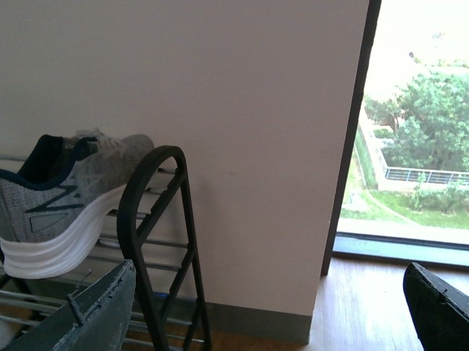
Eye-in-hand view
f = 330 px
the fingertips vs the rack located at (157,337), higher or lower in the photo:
higher
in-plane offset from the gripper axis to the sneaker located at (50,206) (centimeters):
left: 19.1 and down: 9.0
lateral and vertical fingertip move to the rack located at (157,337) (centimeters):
left: 13.2 and down: 33.6
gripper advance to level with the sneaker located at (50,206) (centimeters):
18.4
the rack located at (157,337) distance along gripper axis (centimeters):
22.5
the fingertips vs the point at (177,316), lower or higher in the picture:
higher
